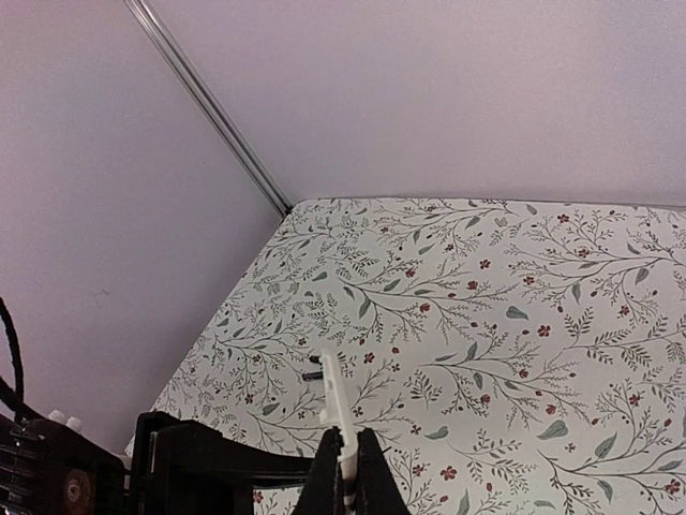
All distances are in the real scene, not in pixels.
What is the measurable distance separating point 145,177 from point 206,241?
0.201 meters

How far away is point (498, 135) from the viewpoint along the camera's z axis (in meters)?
0.499

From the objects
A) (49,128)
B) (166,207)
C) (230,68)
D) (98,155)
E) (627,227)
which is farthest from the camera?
(166,207)

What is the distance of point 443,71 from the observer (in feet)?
1.520

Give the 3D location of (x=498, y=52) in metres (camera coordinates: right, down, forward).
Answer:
(0.202, -0.265, 0.400)

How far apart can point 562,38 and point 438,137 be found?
0.260 metres

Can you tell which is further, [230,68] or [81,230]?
[230,68]

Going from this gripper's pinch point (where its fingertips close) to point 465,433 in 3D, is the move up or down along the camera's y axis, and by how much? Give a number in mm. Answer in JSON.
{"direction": "down", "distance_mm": 146}

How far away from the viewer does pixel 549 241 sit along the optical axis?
1.544 ft

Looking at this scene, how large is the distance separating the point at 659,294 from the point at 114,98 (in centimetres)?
94.4

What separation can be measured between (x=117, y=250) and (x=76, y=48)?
412 millimetres

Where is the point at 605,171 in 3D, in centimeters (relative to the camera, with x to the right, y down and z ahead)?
(38.6, -12.4, 43.7)

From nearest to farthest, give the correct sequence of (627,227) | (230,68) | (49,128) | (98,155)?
1. (627,227)
2. (49,128)
3. (98,155)
4. (230,68)

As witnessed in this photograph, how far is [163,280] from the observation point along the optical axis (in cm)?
70.2

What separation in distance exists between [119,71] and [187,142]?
0.219 m

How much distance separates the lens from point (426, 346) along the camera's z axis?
0.462m

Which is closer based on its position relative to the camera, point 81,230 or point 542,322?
point 542,322

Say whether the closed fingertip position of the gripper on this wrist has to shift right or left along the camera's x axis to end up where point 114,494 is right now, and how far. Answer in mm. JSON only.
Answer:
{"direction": "left", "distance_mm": 109}

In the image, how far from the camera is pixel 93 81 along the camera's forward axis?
0.535m

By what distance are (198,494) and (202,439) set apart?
0.097ft

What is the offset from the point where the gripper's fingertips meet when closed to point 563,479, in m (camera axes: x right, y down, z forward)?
(0.216, 0.170, 0.178)

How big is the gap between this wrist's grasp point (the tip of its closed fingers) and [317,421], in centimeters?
40.3

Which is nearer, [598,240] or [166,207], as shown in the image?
[598,240]

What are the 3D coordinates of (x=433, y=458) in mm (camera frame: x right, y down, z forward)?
(99, 225, 354)

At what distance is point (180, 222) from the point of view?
2.377 ft

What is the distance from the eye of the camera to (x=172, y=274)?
717mm

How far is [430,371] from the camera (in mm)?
433
